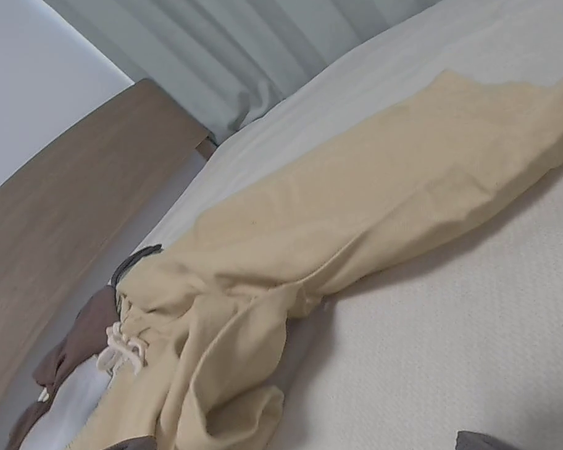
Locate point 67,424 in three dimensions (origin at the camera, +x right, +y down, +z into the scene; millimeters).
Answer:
(-278, 237, 313)

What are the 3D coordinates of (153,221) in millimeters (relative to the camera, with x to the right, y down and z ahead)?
(-468, -20, 1145)

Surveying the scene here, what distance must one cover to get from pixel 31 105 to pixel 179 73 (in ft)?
1.93

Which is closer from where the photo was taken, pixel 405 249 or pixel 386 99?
pixel 405 249

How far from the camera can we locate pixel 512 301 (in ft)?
0.29

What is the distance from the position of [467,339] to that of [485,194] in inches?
2.25

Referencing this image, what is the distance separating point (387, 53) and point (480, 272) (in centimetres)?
62.3

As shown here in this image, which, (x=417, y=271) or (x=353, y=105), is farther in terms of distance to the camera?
(x=353, y=105)

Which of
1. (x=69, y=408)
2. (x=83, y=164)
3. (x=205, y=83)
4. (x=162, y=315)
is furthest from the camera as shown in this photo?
(x=205, y=83)

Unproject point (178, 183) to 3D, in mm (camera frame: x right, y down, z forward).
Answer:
(-411, -171, 1275)

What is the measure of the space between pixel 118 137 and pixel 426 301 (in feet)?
4.25

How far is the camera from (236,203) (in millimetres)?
343

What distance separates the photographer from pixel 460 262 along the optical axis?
11.8 cm

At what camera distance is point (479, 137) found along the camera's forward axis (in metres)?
0.15

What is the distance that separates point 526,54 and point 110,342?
18.46 inches

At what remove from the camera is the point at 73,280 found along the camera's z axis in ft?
2.89

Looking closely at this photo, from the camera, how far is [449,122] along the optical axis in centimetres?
19.2

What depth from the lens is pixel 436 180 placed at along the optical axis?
0.12 metres

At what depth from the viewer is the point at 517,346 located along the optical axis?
0.250 ft

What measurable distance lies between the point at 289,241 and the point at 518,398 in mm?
127

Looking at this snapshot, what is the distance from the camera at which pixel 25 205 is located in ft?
2.85

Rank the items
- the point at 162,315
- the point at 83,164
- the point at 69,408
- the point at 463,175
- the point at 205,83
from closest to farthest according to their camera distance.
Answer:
the point at 463,175 → the point at 162,315 → the point at 69,408 → the point at 83,164 → the point at 205,83

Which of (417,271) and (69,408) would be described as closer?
(417,271)
